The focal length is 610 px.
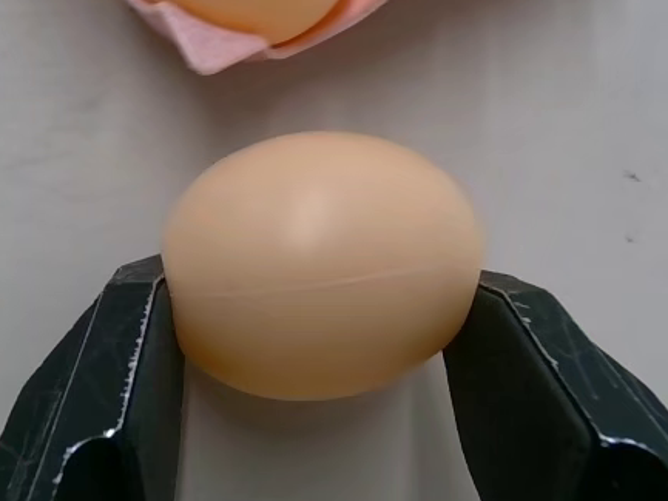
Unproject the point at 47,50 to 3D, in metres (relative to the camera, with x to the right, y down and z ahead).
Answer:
(-0.051, -0.036, 0.102)

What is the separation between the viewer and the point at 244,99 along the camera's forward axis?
111mm

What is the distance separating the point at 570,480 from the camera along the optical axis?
66mm

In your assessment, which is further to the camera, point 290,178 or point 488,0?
point 488,0

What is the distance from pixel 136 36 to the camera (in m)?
0.109

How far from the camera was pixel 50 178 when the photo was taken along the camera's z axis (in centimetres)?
9.6

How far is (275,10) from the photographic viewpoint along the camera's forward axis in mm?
90

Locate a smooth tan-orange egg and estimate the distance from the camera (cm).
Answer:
[320, 262], 7.5 cm

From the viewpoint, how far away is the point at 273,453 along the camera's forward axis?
93 mm

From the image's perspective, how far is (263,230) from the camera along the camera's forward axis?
75mm

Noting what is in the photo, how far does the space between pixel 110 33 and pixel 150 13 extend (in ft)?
0.071

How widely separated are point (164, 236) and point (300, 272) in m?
0.024

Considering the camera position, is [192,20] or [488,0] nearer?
[192,20]

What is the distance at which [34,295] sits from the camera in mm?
88

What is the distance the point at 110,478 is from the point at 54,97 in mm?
69

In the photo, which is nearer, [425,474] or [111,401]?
[111,401]

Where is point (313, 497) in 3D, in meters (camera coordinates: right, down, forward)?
(-0.003, 0.037, 0.093)

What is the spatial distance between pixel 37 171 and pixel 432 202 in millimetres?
63
